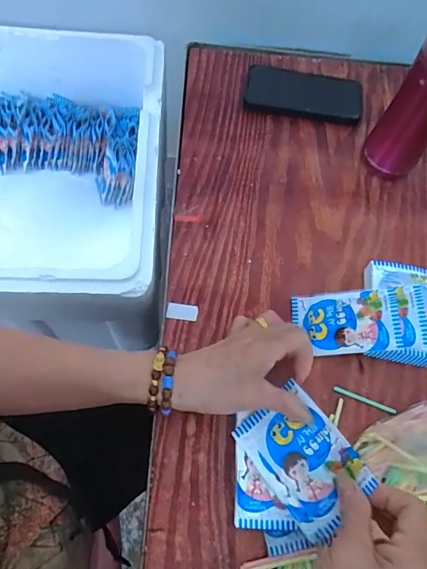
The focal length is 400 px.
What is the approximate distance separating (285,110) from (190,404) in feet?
1.424

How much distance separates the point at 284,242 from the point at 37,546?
39.5 centimetres

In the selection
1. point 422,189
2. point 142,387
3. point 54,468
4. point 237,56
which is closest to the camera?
point 142,387

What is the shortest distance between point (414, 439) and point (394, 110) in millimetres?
357

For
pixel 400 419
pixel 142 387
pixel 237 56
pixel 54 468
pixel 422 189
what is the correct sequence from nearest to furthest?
pixel 142 387, pixel 400 419, pixel 54 468, pixel 422 189, pixel 237 56

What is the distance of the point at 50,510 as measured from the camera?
0.382 metres

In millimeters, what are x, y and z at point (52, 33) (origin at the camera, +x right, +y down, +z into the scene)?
(-236, -367, 580)

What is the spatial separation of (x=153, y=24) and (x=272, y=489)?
835 mm

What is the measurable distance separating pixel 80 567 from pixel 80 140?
1.942 feet

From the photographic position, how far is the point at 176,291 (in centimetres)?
43.7

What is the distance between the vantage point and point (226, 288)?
1.456 ft

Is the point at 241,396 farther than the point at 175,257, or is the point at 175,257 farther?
the point at 175,257

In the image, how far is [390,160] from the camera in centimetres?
50.7

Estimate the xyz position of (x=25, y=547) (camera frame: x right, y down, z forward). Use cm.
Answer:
(-16.7, 23.3, 35.2)

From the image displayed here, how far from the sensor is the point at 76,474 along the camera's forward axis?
49.8 centimetres

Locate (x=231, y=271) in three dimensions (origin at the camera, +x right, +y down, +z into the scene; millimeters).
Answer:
(20, -15, 451)

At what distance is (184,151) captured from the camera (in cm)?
52.4

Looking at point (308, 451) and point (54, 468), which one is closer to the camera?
point (308, 451)

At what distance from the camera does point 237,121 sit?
0.549m

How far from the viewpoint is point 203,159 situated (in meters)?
0.519

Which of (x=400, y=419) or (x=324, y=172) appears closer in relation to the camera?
(x=400, y=419)

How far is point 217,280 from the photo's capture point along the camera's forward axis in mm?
446

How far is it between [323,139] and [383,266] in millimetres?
211
